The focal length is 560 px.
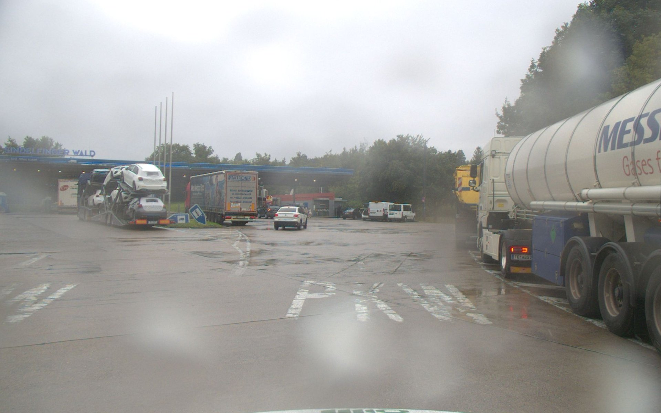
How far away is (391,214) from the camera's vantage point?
205 feet

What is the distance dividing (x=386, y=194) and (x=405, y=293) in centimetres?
6582

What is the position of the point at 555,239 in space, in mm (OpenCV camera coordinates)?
(3793, 594, 9596)

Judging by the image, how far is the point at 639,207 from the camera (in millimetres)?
6906

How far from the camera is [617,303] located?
718 centimetres

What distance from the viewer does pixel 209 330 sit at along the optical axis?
673 cm

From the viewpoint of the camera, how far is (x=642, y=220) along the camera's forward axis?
742 cm

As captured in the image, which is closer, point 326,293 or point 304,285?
point 326,293

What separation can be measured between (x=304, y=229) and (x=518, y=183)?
24182 millimetres

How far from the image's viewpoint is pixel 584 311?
8.17 m

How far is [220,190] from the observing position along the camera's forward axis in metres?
41.6

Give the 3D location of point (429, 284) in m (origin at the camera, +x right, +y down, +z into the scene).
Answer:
(1.85, 1.53, 11.02)

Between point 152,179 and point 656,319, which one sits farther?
point 152,179

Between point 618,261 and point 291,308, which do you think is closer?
point 618,261

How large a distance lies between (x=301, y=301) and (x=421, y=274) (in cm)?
457

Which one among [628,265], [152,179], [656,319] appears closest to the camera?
[656,319]

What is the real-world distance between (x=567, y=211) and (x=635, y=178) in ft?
9.32

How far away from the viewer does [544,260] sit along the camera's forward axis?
10353mm

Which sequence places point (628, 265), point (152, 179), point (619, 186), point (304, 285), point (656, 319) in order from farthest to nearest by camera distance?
point (152, 179) → point (304, 285) → point (619, 186) → point (628, 265) → point (656, 319)

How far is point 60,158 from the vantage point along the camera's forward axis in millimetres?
73806

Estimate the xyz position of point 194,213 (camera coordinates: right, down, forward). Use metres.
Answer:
(-9.61, 0.66, 37.71)

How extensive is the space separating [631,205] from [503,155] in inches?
338

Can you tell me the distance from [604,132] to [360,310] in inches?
169
